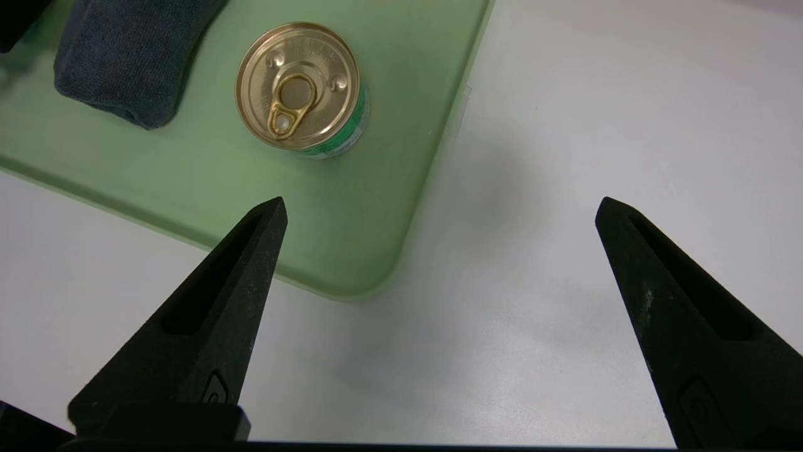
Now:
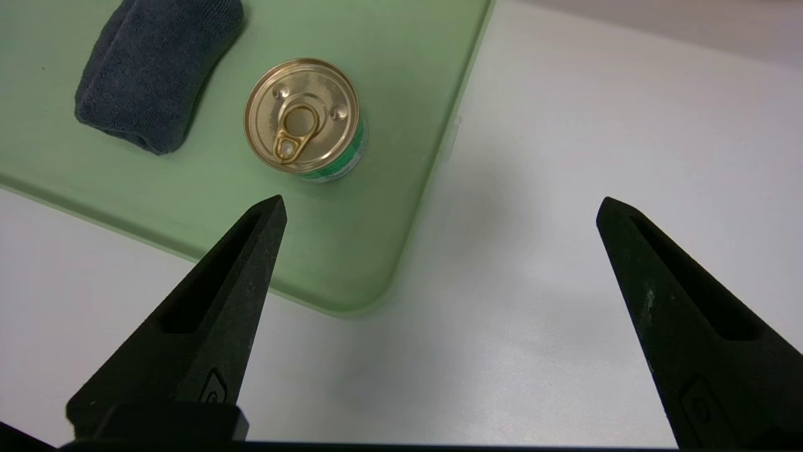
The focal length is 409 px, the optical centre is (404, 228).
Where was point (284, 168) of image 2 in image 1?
[280, 144]
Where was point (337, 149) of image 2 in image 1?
[337, 123]
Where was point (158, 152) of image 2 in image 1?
[147, 126]
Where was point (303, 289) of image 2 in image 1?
[303, 272]
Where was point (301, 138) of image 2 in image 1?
[297, 111]
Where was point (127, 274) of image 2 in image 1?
[121, 255]
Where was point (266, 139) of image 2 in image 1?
[260, 112]
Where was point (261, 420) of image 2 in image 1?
[264, 403]
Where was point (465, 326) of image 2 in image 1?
[473, 311]
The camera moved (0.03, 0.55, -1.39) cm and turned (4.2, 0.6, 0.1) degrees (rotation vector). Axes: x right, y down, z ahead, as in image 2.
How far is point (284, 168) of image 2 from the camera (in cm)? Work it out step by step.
In image 1: (280, 144)
Lens distortion: small
With the camera's turn undone = (280, 144) rotated by (-4.2, -0.6, -0.1) degrees = (277, 175)
Parallax in x = 277 - 284 = -7 px, too small to triangulate
Depth by eye ≈ 22.1 cm
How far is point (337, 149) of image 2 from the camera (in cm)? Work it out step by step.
In image 1: (337, 123)
Lens distortion: small
With the camera's turn undone = (337, 123) rotated by (-4.2, -0.6, -0.1) degrees = (334, 154)
Parallax in y = 154 - 149 = 5 px, too small to triangulate
Depth by eye ≈ 22.0 cm
